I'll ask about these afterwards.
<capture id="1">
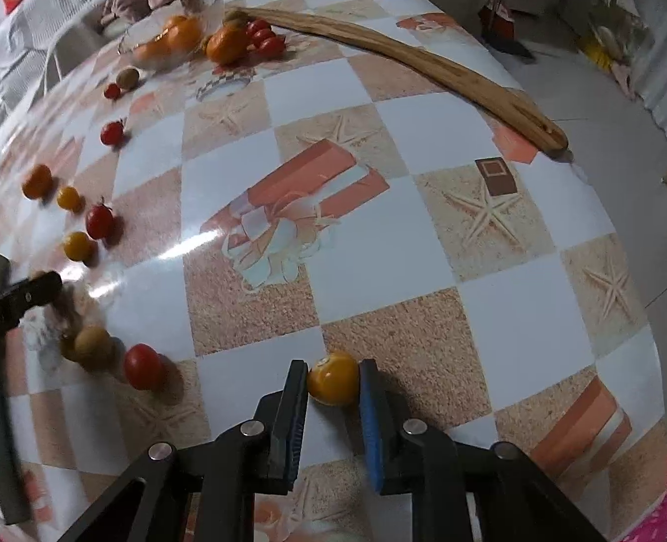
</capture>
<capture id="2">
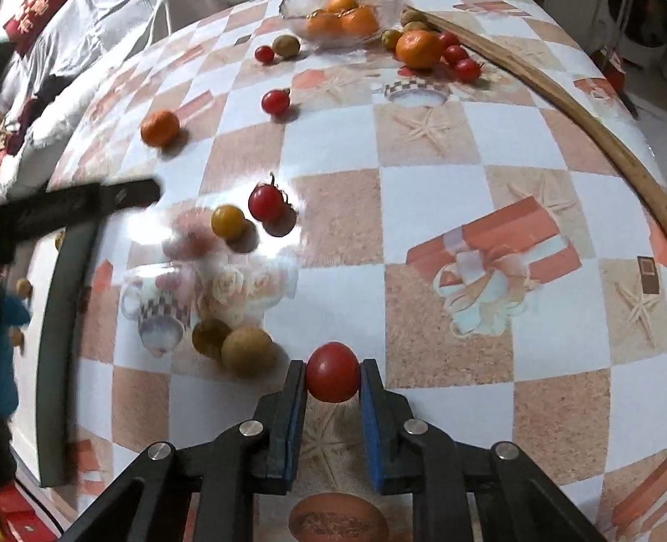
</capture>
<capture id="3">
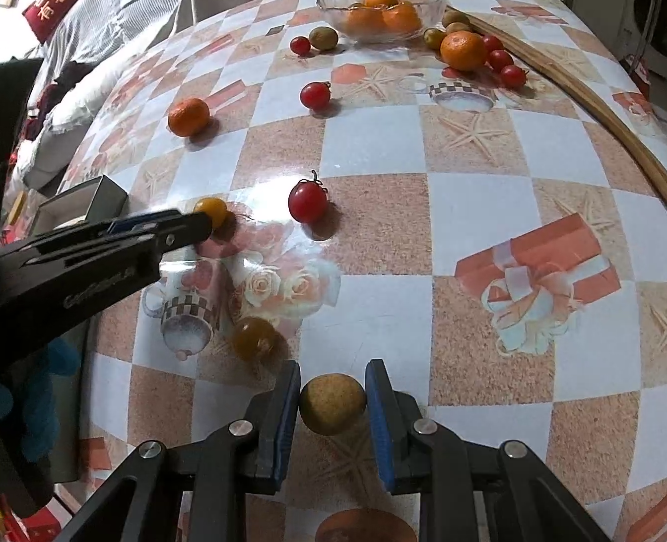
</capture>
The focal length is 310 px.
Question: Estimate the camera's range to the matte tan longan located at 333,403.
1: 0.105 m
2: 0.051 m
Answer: 1: 0.105 m

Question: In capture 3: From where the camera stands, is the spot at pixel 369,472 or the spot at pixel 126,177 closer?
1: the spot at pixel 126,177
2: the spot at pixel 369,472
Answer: 2: the spot at pixel 369,472

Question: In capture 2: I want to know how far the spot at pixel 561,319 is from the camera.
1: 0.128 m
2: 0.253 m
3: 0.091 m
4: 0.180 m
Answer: 1: 0.128 m

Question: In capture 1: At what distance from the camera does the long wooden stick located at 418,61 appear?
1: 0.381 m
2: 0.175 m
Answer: 2: 0.175 m

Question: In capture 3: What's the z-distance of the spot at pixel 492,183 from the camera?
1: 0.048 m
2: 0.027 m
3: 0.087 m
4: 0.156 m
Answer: 4: 0.156 m

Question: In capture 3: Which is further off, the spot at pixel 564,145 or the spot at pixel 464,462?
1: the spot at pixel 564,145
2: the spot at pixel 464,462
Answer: 1: the spot at pixel 564,145

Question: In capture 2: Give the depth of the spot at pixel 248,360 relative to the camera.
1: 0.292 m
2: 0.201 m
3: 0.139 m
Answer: 3: 0.139 m

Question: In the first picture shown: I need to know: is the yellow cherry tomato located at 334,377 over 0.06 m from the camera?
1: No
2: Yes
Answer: 2: Yes

